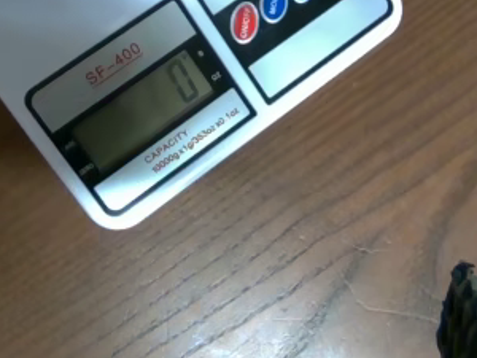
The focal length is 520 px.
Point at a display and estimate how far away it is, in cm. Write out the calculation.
Pixel: (121, 128)
Edge pixels: (87, 152), (199, 71)
Size in pixels = √((199 − 87)² + (152 − 71)²) = 138 px
Actual size ≈ 5.1 cm
Depth = focal length × actual size / size in pixels = 520 × 5.1 / 138 = 19.2 cm
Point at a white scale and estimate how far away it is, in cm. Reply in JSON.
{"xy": [153, 35], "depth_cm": 19.0}
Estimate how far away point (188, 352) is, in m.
0.205
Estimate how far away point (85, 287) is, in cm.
20.1
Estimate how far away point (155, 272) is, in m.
0.205
